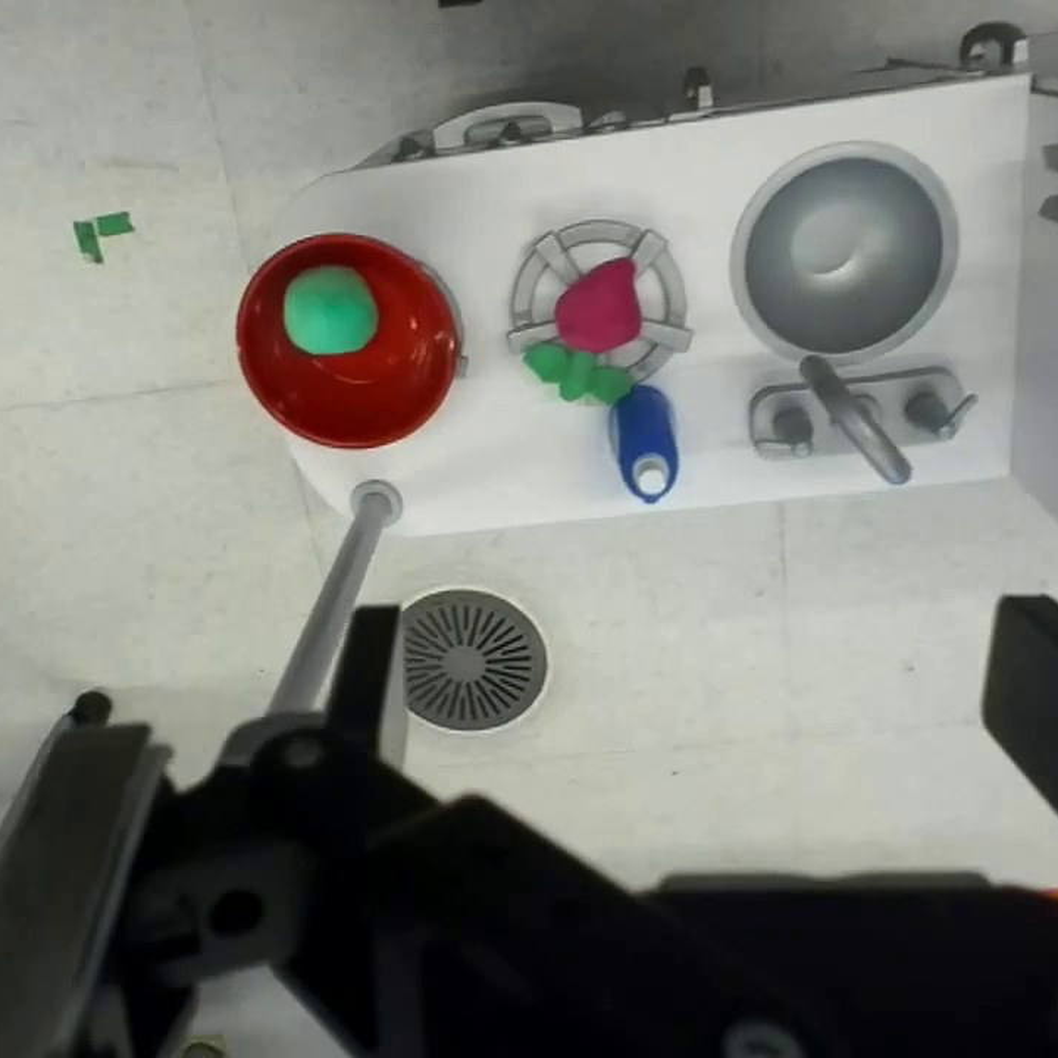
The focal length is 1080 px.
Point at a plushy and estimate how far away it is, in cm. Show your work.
Position in the image: (331, 310)
Edge pixels: (282, 314), (376, 307)
Apparent size = sqrt((376 - 282)**2 + (314 - 307)**2) = 94 px
Physical size ~ 6.6 cm
Depth = focal length * physical size / apparent size = 1080 * 6.6 / 94 = 75.8 cm
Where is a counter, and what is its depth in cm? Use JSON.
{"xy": [494, 473], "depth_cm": 86.8}
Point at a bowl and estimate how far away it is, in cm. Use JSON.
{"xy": [391, 373], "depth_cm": 81.3}
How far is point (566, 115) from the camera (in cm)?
86.5
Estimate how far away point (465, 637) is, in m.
1.427
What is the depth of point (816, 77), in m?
1.142
